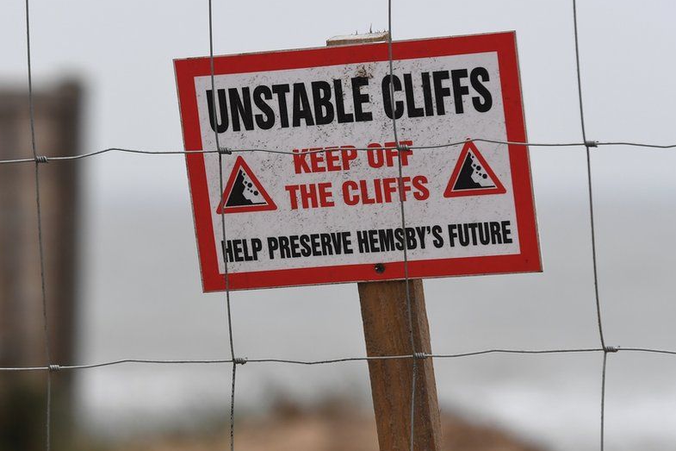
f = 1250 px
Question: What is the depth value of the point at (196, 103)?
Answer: 1.564 meters

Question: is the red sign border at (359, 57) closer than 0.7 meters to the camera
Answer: No

